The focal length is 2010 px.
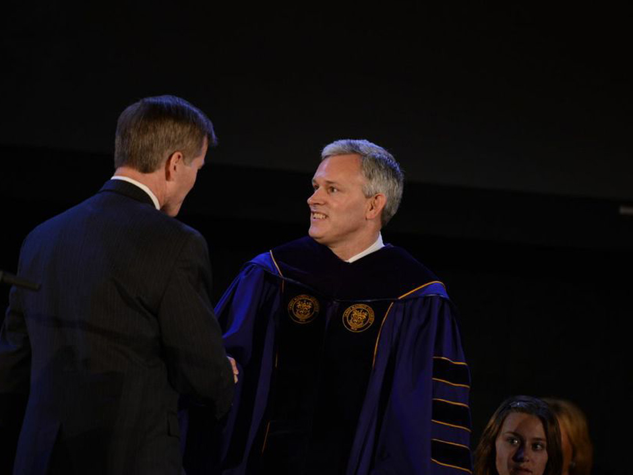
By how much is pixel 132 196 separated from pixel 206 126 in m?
0.38

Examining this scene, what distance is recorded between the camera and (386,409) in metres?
7.13

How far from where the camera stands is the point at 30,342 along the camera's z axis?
5.45 m

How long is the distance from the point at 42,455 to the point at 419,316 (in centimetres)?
249

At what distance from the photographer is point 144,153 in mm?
5343

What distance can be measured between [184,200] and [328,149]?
3.77m

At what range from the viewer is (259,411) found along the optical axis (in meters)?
7.37

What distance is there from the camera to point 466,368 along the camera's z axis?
7208mm

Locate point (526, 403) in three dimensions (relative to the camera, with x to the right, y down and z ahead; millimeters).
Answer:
(933, 737, 8939)

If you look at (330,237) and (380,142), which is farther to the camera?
(380,142)

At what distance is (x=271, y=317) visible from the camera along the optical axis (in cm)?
754

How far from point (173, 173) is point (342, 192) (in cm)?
207

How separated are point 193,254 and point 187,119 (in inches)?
18.0

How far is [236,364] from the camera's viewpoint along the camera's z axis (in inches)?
286

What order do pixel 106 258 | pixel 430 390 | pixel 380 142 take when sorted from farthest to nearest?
pixel 380 142
pixel 430 390
pixel 106 258

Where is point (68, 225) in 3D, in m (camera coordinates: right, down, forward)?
(-0.65, -0.03, 5.25)

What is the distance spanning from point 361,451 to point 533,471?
5.62ft

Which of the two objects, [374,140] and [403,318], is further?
[374,140]

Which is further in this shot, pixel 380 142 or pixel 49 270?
pixel 380 142

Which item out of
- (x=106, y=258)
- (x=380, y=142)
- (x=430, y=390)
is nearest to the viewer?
(x=106, y=258)

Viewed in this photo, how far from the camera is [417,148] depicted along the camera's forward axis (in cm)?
1159

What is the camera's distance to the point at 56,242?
17.1 feet

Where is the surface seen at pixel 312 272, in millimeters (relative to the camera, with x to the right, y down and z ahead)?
(-16, 133, 7590)
